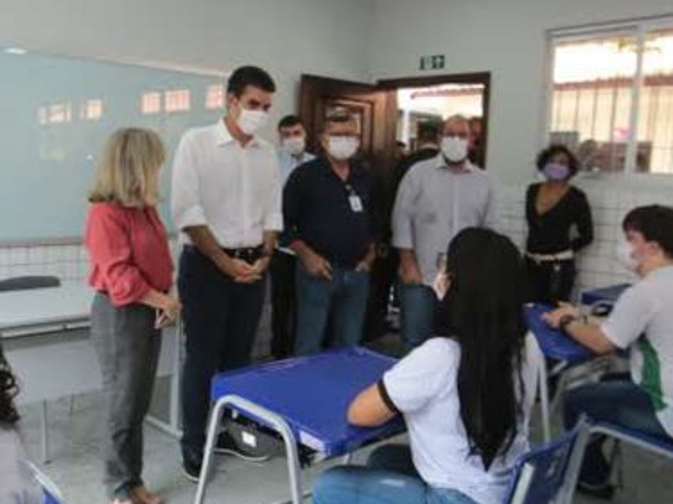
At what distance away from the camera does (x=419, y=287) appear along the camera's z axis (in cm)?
441

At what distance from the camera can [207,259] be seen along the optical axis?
2.86 metres

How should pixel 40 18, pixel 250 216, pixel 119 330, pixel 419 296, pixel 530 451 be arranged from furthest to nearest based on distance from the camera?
pixel 419 296 > pixel 40 18 > pixel 250 216 > pixel 119 330 > pixel 530 451

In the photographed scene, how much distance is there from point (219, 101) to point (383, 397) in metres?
3.31

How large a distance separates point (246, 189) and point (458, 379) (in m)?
1.65

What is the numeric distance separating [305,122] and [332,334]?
186 cm

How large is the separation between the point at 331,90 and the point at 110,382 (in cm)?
338

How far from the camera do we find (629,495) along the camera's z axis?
3.19 metres

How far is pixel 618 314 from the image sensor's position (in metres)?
2.64

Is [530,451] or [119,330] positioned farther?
[119,330]

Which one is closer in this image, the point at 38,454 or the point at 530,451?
the point at 530,451

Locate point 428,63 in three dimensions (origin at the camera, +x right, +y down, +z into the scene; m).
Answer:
(0.64, -1.37, 5.49)

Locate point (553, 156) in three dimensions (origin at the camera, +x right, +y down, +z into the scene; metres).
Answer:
(1.27, -0.56, 4.52)

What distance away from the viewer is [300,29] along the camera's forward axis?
514cm

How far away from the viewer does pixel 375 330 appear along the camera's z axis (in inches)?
214

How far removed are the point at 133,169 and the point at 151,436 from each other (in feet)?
5.24

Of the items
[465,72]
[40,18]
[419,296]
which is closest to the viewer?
[40,18]

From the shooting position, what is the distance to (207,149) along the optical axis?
2925mm

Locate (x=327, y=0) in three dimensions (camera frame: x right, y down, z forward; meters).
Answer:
(-0.09, -1.81, 5.34)

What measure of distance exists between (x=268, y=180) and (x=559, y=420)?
80.3 inches

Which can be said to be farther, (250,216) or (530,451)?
(250,216)

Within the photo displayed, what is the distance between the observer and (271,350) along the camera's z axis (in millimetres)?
4806

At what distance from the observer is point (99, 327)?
2.54 metres
